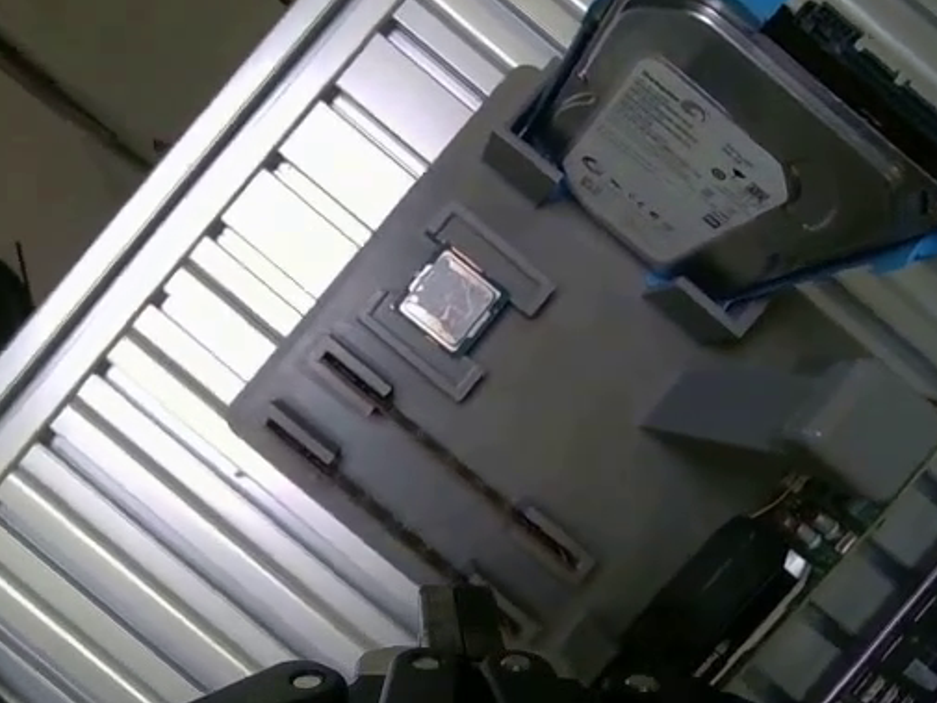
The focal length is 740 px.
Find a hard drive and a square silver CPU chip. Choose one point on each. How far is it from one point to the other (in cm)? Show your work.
Hard drive: pixel (704, 147), depth ≈ 21.7 cm
Square silver CPU chip: pixel (449, 301), depth ≈ 30.7 cm
Gap in the image plane ≈ 7.8 cm
Depth gap = 30.7 − 21.7 = 9.0 cm
Total distance = √(gap in the image plane² + depth gap²) = √(7.8² + 9.0²) = 11.9 cm
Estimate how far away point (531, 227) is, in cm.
31.9
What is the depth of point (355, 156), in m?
0.326
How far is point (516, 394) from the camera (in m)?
0.320
